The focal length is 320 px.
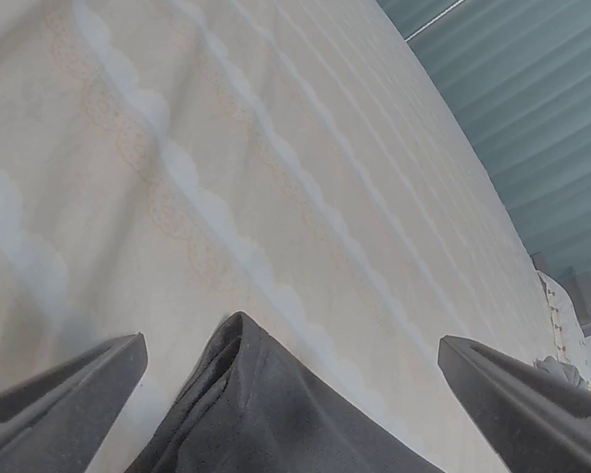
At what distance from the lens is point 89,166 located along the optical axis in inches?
4.03

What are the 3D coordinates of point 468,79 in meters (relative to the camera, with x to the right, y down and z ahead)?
(0.784, -0.679, 1.215)

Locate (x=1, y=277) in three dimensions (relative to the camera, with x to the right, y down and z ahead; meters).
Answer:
(-0.085, 0.015, 0.073)

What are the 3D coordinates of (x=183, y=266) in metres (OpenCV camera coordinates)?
(-0.045, 0.012, 0.125)

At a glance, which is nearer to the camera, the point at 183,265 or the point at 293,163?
the point at 183,265

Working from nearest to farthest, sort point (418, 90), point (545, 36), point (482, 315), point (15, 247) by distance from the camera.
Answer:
1. point (15, 247)
2. point (482, 315)
3. point (418, 90)
4. point (545, 36)

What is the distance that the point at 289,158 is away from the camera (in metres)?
0.196

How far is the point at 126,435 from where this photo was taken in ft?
0.281

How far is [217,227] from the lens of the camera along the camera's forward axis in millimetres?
142

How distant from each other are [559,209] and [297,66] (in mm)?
1702

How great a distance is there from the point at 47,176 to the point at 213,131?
0.282 ft

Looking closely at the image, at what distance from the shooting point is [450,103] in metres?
1.308

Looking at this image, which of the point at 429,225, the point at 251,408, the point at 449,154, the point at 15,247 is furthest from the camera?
the point at 449,154

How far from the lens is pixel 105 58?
0.384 feet

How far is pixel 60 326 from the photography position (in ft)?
0.272

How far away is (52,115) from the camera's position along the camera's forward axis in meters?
0.095

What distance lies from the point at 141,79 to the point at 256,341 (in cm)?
12.8

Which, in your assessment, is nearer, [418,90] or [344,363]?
[344,363]

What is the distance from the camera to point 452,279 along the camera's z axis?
0.341m

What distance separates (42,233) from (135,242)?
34mm

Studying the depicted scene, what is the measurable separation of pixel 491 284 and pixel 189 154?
52.3 centimetres

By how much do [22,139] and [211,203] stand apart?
8.2cm

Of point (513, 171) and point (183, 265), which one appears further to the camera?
point (513, 171)
